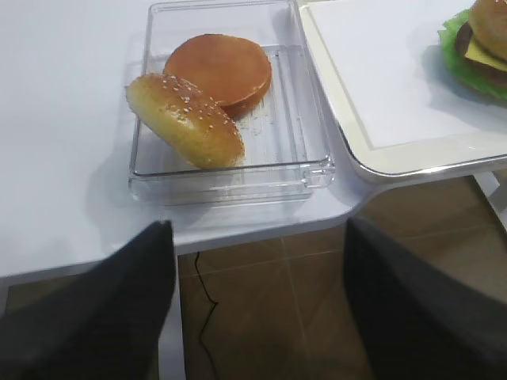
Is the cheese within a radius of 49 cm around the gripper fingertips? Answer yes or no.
yes
